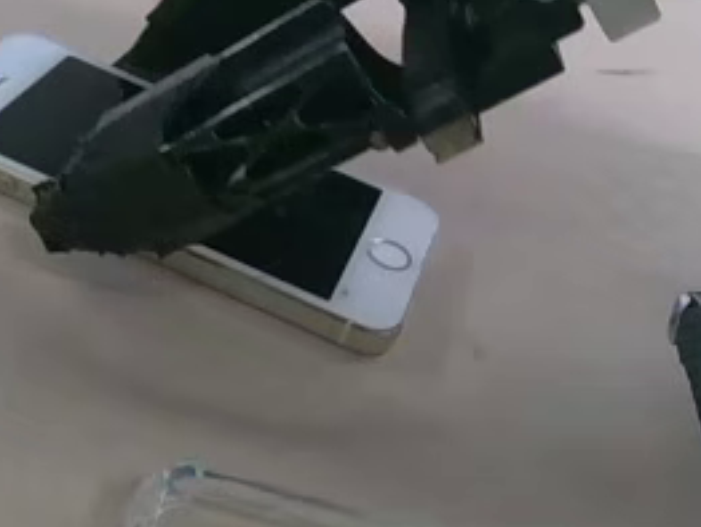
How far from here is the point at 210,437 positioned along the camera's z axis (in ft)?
0.58

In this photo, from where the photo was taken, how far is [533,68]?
0.18 meters

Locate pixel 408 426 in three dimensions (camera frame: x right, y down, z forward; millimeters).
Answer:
(10, 30, 195)

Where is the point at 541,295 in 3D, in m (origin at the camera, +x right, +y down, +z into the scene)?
(0.042, 0.007, 0.243)

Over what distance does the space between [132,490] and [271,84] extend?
6.8 cm

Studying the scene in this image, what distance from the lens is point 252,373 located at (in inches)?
7.56

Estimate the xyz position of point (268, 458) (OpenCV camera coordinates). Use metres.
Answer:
(-0.014, 0.033, 0.177)

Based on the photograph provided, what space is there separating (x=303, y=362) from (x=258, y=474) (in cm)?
3.1

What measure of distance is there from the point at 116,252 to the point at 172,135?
32 millimetres

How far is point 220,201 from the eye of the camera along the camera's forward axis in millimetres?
182

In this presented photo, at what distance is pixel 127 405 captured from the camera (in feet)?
0.57

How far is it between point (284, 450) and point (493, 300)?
0.240ft

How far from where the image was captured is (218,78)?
0.580ft

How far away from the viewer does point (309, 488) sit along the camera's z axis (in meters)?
0.17

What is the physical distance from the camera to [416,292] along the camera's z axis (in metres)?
0.23

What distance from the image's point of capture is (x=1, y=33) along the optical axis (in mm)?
247

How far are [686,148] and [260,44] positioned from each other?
18.7cm
